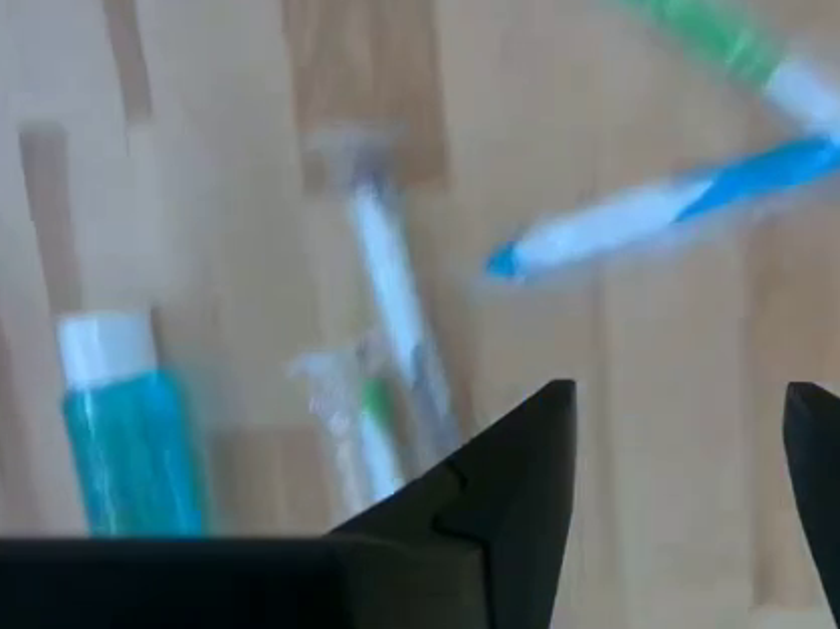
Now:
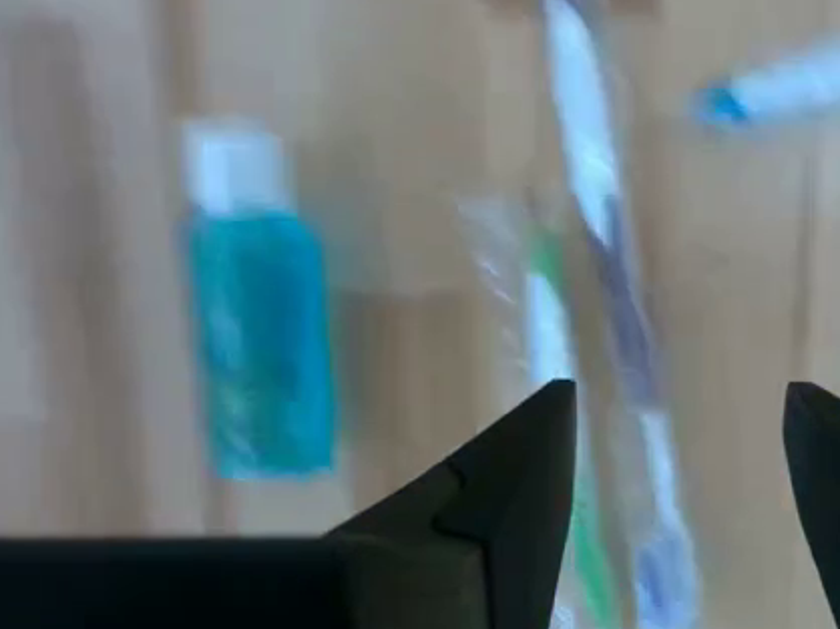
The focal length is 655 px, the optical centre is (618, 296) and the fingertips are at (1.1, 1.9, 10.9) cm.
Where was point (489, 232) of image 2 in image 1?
[322, 378]
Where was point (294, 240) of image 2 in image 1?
[156, 397]
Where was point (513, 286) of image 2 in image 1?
[346, 421]
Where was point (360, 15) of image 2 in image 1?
[204, 210]
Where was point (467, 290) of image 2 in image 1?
[306, 426]
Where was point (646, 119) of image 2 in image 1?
[446, 276]
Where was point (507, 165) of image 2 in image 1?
[334, 322]
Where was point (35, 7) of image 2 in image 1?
out of view
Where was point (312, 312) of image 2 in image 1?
[174, 450]
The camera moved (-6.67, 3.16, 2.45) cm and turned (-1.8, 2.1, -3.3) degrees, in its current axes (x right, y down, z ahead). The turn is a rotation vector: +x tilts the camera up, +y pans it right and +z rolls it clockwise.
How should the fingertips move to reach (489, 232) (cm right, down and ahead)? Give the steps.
Same point in image 1: (322, 378)
Lens distortion: small
With the camera's turn undone = (322, 378) rotated by (1.8, -2.1, 3.3) degrees = (290, 340)
Shift in x = 290 - 489 = -199 px
Pixels from centre = 290 - 618 = -328 px
Depth = (focal length * move right - pixels from centre * move ahead) / shift = (655 * (-6.67) - (-328) * 2.45) / (-199) = (-4368.85 - (-803.6)) / (-199) = -3565.25 / (-199) = 17.9 cm
Right of the camera = (x - centre x) * depth / focal length = (489 - 618) * 17.9 / 655 = -3.5 cm
Down from the camera = (y - centre y) * depth / focal length = (232 - 296) * 17.9 / 655 = -1.7 cm
Offset = (right, down, depth) - fingertips = (-3.5, -1.7, 17.9) - (1.1, 1.9, 10.9) = (-4.6, -3.6, 7.0) cm
Would the fingertips close on that exact spot? no
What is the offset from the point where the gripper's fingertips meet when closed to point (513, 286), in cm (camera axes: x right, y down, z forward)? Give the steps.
Same point in image 1: (346, 421)
Lens distortion: small
With the camera's turn undone = (346, 421) rotated by (1.8, -2.1, 3.3) degrees = (313, 385)
Shift in x = 313 - 513 = -200 px
Pixels from centre = 313 - 618 = -305 px
Depth = (focal length * move right - pixels from centre * move ahead) / shift = (655 * (-6.67) - (-305) * 2.45) / (-200) = (-4368.85 - (-747.25)) / (-200) = -3621.6 / (-200) = 18.1 cm
Right of the camera = (x - centre x) * depth / focal length = (513 - 618) * 18.1 / 655 = -2.9 cm
Down from the camera = (y - centre y) * depth / focal length = (286 - 296) * 18.1 / 655 = -0.3 cm
Offset = (right, down, depth) - fingertips = (-2.9, -0.3, 18.1) - (1.1, 1.9, 10.9) = (-4.0, -2.2, 7.2) cm
Would the fingertips close on that exact spot? no
